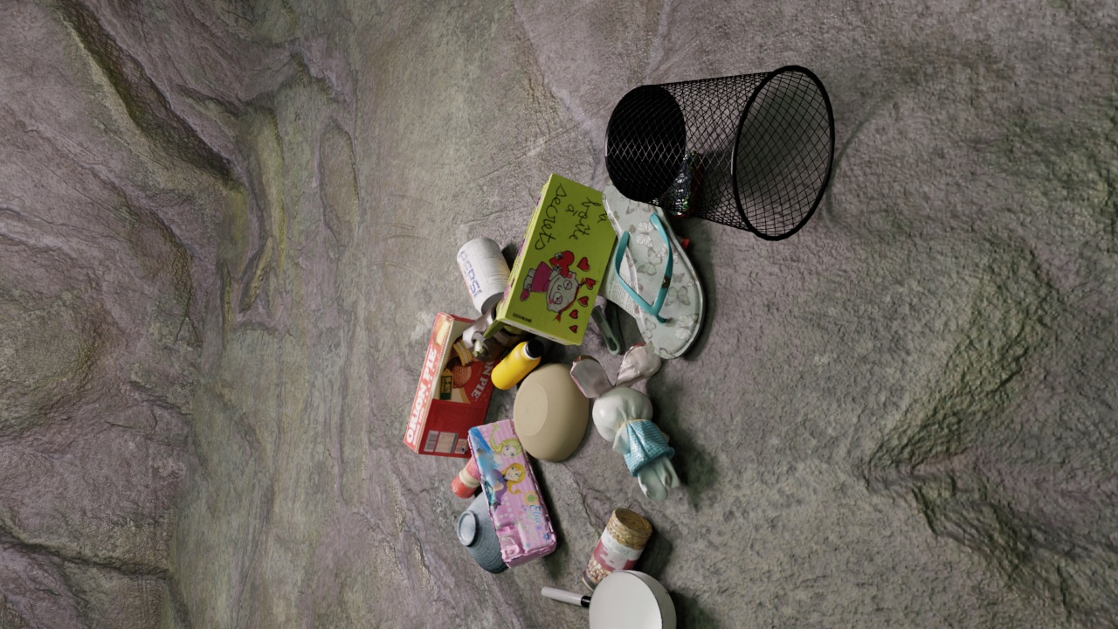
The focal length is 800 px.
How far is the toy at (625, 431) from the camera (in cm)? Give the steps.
Opposite edges: (630, 347), (661, 500)
Actual span ≈ 20.4 cm
Apparent span = √((661 - 630)² + (500 - 347)²) = 156 px
Distance = focal length × actual span / apparent span = 800 × 20.4 / 156 = 104.6 cm
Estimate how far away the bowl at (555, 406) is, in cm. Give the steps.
Opposite edges: (552, 363), (552, 462)
Actual span ≈ 15.0 cm
Apparent span = 462 - 363 = 99 px
Distance = focal length × actual span / apparent span = 800 × 15.0 / 99 = 121.2 cm
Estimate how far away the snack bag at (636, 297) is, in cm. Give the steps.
Opposite edges: (662, 223), (661, 323)
Actual span ≈ 14.0 cm
Apparent span = √((662 - 661)² + (323 - 223)²) = 100 px
Distance = focal length × actual span / apparent span = 800 × 14.0 / 100 = 112.0 cm
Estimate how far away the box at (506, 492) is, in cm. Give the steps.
Opposite edges: (492, 423), (533, 560)
Actual span ≈ 21.8 cm
Apparent span = √((533 - 492)² + (560 - 423)²) = 143 px
Distance = focal length × actual span / apparent span = 800 × 21.8 / 143 = 122.0 cm
